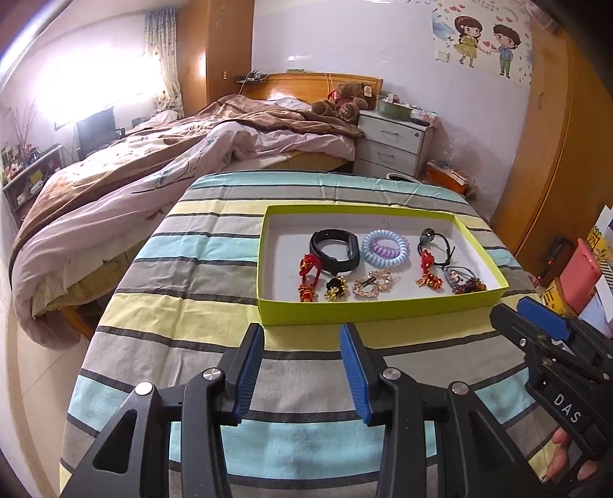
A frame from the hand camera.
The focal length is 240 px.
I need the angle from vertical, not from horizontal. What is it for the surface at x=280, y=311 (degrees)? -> 1
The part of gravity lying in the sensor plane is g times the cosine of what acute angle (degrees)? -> 39
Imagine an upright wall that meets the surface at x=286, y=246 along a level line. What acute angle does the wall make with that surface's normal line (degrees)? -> 2
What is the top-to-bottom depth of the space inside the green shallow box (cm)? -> 2.9
